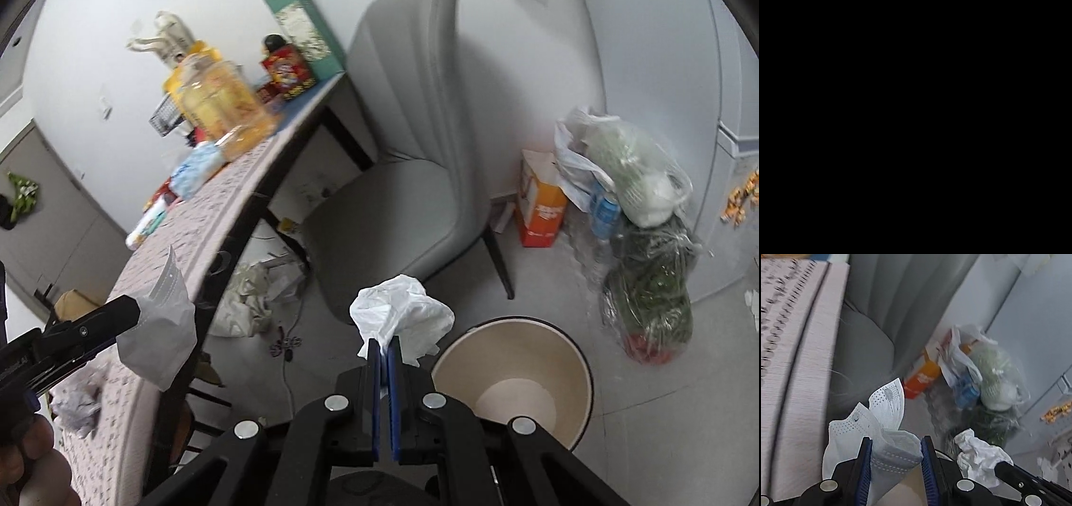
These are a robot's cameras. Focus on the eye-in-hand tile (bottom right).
From where the picture was taken, the spot at pixel (838, 277) is about 32.2cm away.
In the comparison between the spot at pixel (793, 334) and the spot at pixel (867, 268), the closer to the camera is the spot at pixel (793, 334).
The z-distance from the camera to the spot at pixel (963, 419) is 95.7cm.
From the spot at pixel (1008, 377) to the spot at pixel (932, 393) it is 41.9cm.
The photo places the spot at pixel (1008, 377) at a depth of 84.2cm.
Measured from the camera, the spot at pixel (909, 399) is 117.0cm away.
Seen from the camera, the spot at pixel (932, 393) lies at a depth of 113.9cm.
